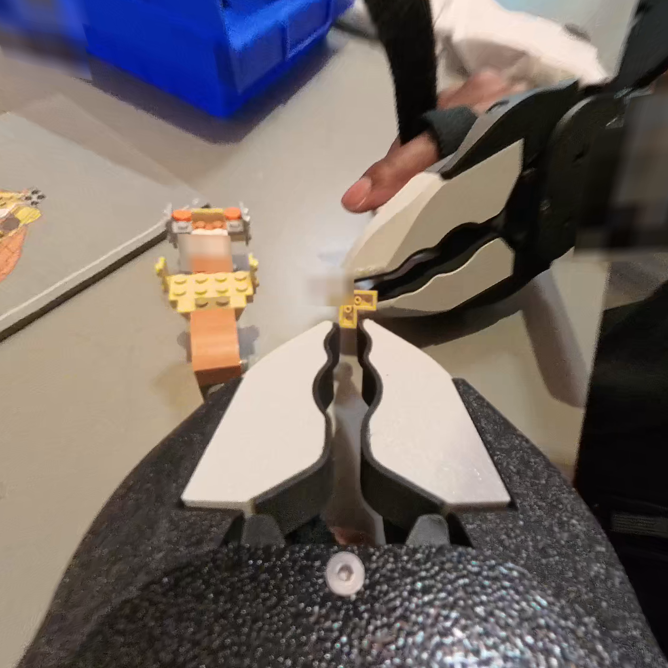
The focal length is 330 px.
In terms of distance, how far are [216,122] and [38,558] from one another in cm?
27.1

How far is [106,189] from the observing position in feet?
0.657

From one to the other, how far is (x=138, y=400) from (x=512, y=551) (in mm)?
155

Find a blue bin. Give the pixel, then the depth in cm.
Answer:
(213, 35), 20.3 cm

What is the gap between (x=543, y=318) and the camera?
8.64 inches

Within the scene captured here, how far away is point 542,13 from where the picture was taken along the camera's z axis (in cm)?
64.7

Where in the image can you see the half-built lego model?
(209, 274)

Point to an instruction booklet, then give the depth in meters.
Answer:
(24, 224), 0.181 meters

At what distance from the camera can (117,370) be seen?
15.6 centimetres

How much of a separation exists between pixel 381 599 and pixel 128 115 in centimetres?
30.5

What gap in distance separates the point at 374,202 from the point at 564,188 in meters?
0.091

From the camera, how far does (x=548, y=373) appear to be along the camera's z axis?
0.198m

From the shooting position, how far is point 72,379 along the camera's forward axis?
0.151 metres

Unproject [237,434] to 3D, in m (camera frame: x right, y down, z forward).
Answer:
(-0.022, 0.024, 0.077)

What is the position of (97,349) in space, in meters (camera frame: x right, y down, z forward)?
(-0.111, 0.008, 0.159)

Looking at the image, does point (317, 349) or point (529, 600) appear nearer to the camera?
point (529, 600)

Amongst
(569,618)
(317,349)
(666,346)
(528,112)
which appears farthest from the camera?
(666,346)

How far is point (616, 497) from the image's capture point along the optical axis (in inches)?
6.10

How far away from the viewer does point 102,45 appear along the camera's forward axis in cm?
24.8

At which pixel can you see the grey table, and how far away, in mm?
(66, 404), 145 mm

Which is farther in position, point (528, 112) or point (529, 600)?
point (528, 112)
